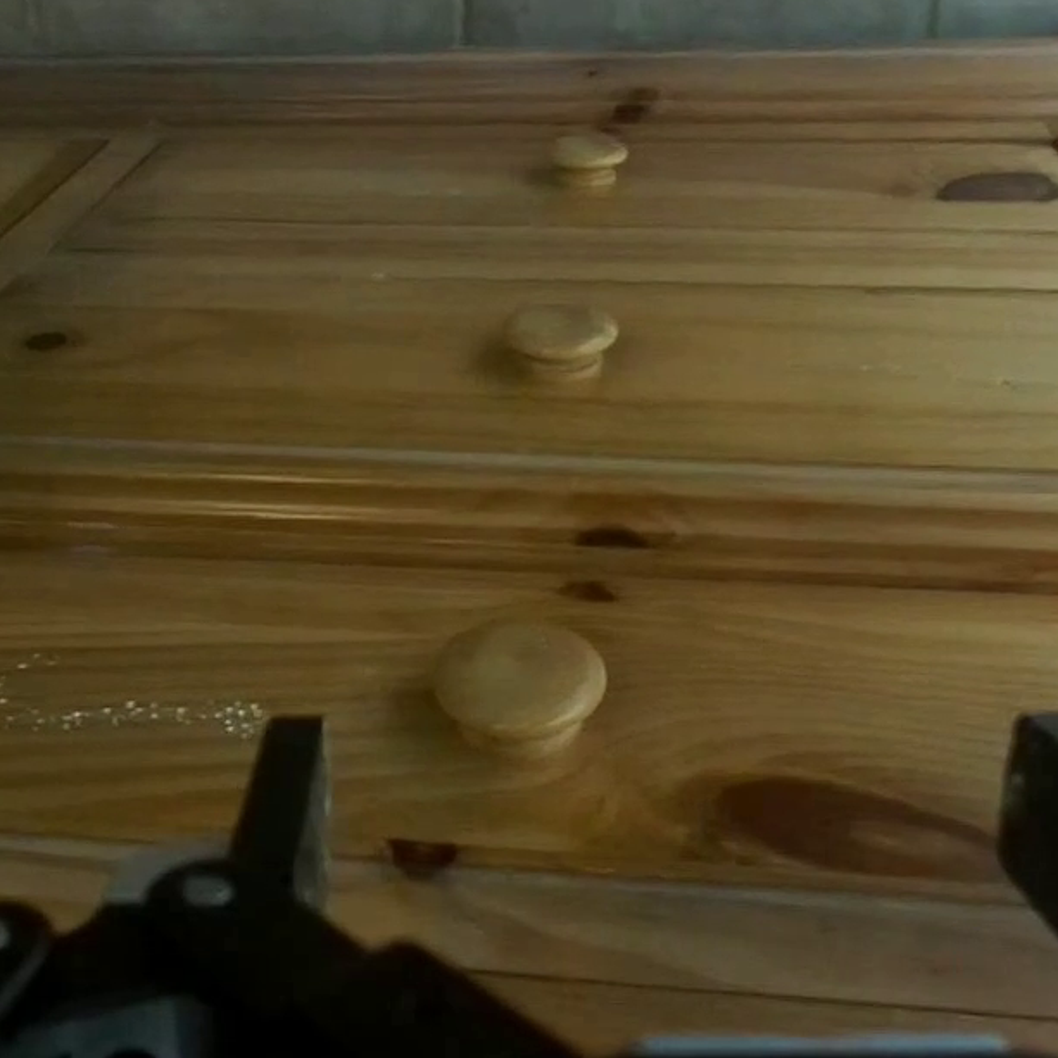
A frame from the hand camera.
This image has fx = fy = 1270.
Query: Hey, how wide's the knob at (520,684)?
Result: 4.3 centimeters
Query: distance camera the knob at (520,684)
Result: 32.4 centimeters
